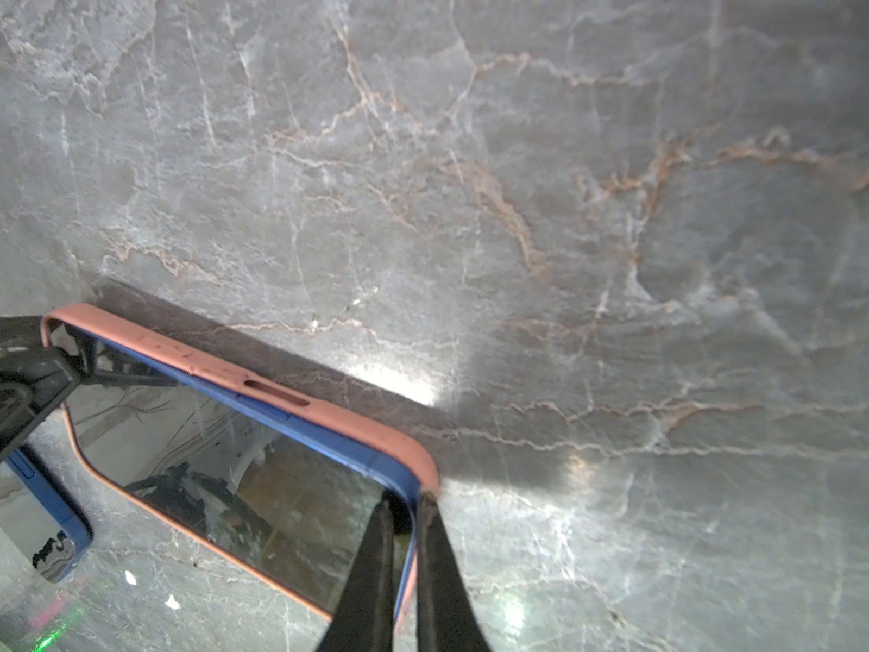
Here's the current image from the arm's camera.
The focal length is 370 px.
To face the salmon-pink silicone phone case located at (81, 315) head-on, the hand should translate eleven centimetres to the left and three centimetres up.
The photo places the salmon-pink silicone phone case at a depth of thirteen centimetres.
